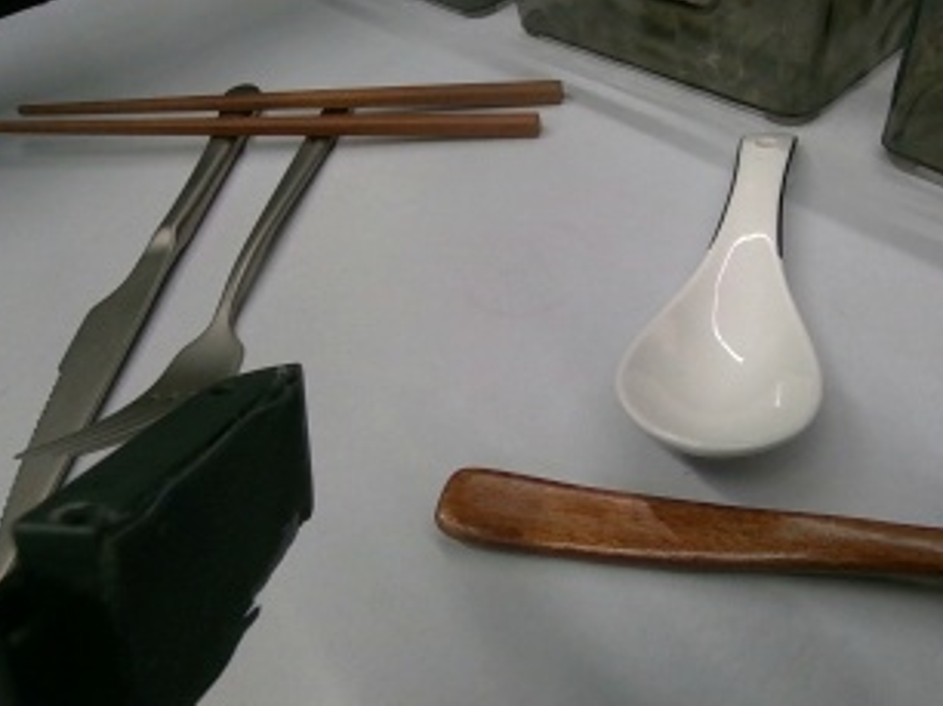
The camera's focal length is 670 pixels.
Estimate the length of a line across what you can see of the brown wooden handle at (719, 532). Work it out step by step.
Actual size ~ 1.1 cm
Edge pixels: (715, 565), (723, 507)
Size in the image = sqrt((723 - 715)**2 + (565 - 507)**2) = 59 px
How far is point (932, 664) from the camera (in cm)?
11.3
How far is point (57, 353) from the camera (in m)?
0.206
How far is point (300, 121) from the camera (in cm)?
26.3
